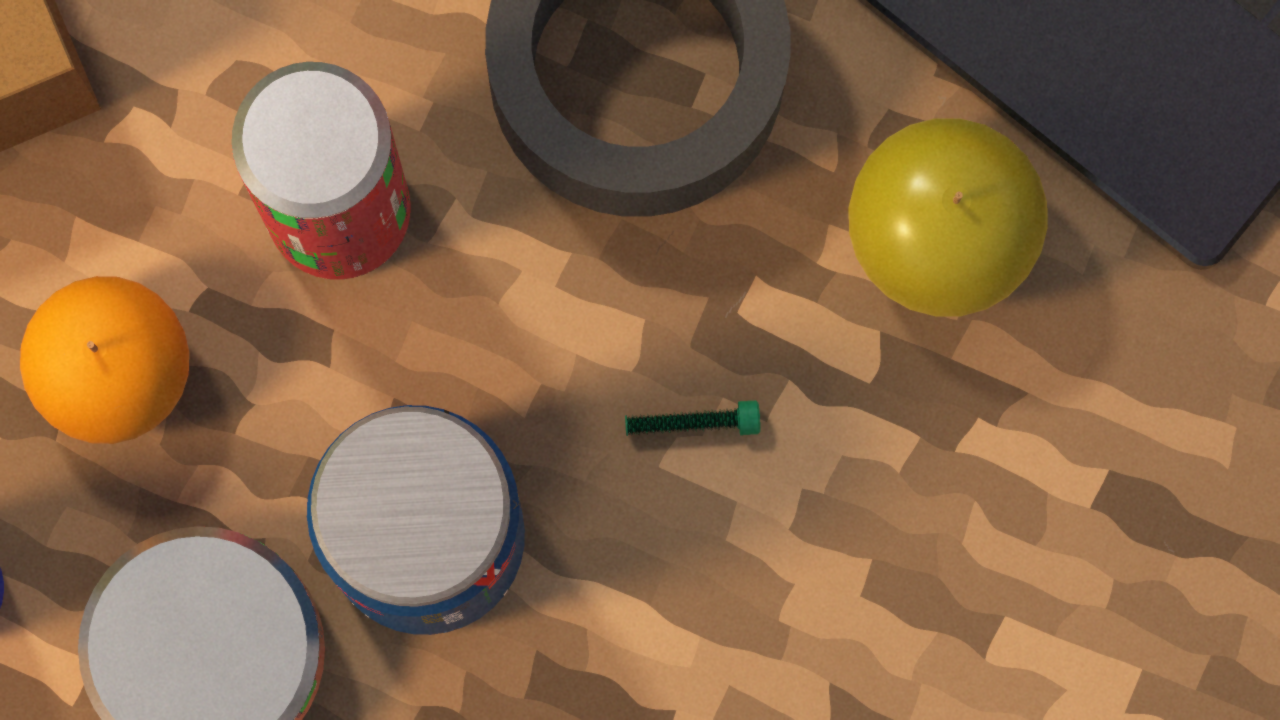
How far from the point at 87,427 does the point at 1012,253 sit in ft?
1.088

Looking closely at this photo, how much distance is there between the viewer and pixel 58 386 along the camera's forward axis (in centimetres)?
130.4

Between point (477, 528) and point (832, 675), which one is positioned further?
point (832, 675)

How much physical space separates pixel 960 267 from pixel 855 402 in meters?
0.079

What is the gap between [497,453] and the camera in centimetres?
125.5

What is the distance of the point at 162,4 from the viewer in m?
1.376

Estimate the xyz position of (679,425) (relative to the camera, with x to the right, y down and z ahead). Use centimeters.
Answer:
(1.4, 2.4, 134.7)

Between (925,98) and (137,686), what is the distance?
14.12 inches

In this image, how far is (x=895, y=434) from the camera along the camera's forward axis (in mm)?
1356

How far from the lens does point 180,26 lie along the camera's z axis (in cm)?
137.5

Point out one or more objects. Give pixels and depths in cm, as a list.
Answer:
- jar [417,519]: 123.4 cm

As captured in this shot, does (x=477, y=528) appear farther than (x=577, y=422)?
No

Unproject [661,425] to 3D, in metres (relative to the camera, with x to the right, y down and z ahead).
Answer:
(0.008, 0.024, 1.347)

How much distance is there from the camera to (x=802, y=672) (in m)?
1.343

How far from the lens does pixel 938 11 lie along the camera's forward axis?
53.77 inches

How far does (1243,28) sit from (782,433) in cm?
22.6

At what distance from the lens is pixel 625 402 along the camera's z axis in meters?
1.356

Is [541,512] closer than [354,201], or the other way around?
[354,201]
